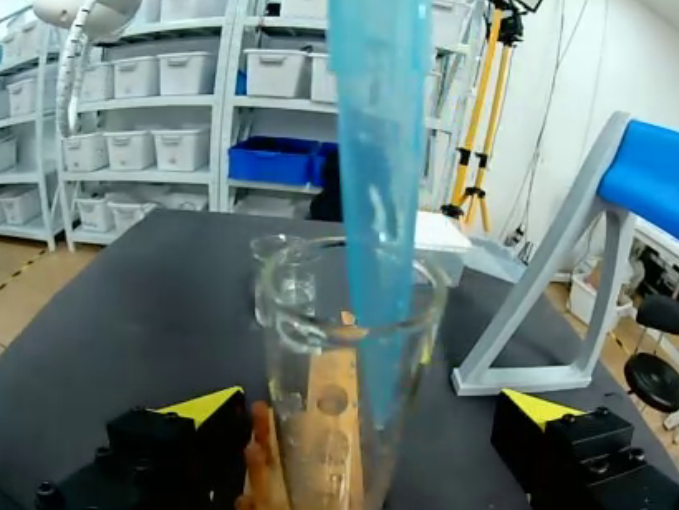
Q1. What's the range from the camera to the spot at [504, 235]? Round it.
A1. 243 centimetres

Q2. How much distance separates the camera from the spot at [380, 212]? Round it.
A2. 7 centimetres

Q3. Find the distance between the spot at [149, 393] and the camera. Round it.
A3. 25 centimetres

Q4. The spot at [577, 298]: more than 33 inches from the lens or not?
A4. yes

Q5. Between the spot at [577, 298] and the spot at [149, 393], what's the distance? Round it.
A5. 233 centimetres

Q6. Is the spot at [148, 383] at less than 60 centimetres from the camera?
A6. yes

